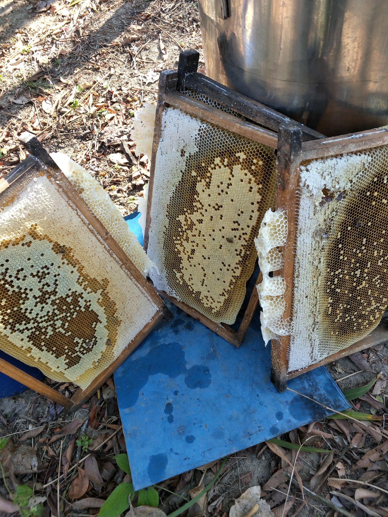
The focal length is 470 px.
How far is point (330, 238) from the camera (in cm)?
78.9
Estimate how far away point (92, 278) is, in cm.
88.4
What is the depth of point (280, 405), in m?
0.931
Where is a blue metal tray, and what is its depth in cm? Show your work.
Position in the image: (207, 397)
Edge pixels: (120, 408), (333, 383)
Apparent size = sqrt((333 - 120)**2 + (408 - 383)**2) = 214 px
Real size ~ 43.7 cm
Distance from the camera = focal length * real size / apparent size = 470 * 43.7 / 214 = 96.0 cm
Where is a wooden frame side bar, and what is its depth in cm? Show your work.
Position in the image: (291, 211)
Edge pixels: (281, 391), (291, 124)
Apparent size = sqrt((291 - 281)**2 + (391 - 124)**2) = 267 px
Real size ~ 41.3 cm
Distance from the camera = focal length * real size / apparent size = 470 * 41.3 / 267 = 72.7 cm
